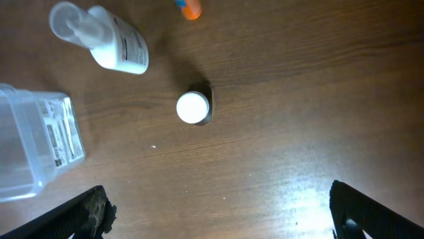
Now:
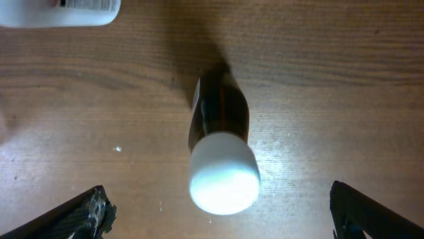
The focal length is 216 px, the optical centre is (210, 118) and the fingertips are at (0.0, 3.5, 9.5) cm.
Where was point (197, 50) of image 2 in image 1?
[189, 76]
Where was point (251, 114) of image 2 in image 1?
[229, 107]
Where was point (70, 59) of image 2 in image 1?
[126, 96]
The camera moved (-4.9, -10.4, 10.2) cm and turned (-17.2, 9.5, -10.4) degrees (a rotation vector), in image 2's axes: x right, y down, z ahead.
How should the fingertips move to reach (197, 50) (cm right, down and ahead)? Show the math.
In image 1: (189, 76)
Lens distortion: small
With the camera's turn undone = (189, 76) rotated by (17.2, -9.5, 10.4) degrees = (163, -7)
Parallax in y = -7 - 50 = -57 px
Pixels from centre = -7 - 118 = -125 px
Depth = (focal length * move down - pixels from centre * move ahead) / parallax = (216 * (-10.4) - (-125) * 10.2) / (-57) = (-2246.4 - (-1275)) / (-57) = -971.4 / (-57) = 17.0 cm
Right of the camera = (x - centre x) * depth / focal length = (197 - 210) * 17.0 / 216 = -1.0 cm
Down from the camera = (y - centre y) * depth / focal length = (50 - 118) * 17.0 / 216 = -5.4 cm
From the fingertips = (right, down, depth) - fingertips = (-1.0, -5.4, 17.0) - (0.0, 3.5, 9.5) = (-1.0, -8.9, 7.5) cm
Between the fingers? no
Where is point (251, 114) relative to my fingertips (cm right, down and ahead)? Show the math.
In image 1: (229, 107)
Lens distortion: small
With the camera's turn undone = (229, 107) rotated by (17.2, -9.5, 10.4) degrees = (201, 40)
Parallax in y = 40 - 114 = -74 px
Pixels from centre = 40 - 118 = -78 px
Depth = (focal length * move down - pixels from centre * move ahead) / parallax = (216 * (-10.4) - (-78) * 10.2) / (-74) = (-2246.4 - (-795.6)) / (-74) = -1450.8 / (-74) = 19.6 cm
Right of the camera = (x - centre x) * depth / focal length = (251 - 210) * 19.6 / 216 = 3.7 cm
Down from the camera = (y - centre y) * depth / focal length = (114 - 118) * 19.6 / 216 = -0.4 cm
From the fingertips = (right, down, depth) - fingertips = (3.7, -0.4, 19.6) - (0.0, 3.5, 9.5) = (3.7, -3.9, 10.1) cm
Between the fingers? no
